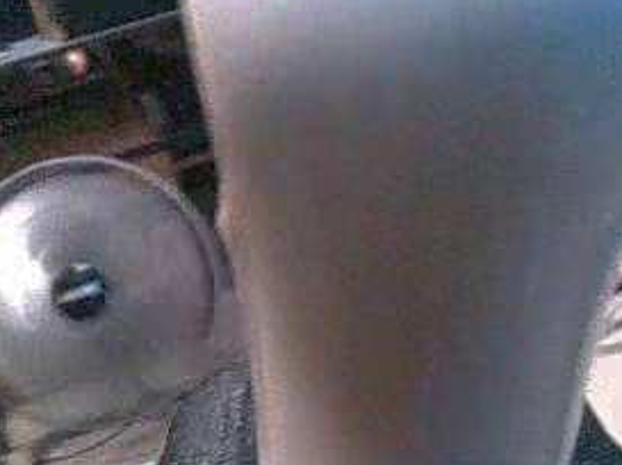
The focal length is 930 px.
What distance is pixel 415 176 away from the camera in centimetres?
6.1

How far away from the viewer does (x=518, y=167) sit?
2.39 inches

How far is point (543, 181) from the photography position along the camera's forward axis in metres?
0.062

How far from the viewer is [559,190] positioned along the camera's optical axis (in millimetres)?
62

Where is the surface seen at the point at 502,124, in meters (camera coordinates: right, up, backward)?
(0.012, 0.007, -0.060)

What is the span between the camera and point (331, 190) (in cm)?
6.3

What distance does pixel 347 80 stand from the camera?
6.0 cm

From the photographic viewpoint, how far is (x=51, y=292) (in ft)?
4.409

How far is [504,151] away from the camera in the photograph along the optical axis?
0.198 feet

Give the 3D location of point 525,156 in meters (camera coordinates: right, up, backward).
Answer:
(0.014, 0.005, -0.061)

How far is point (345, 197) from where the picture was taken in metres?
0.062
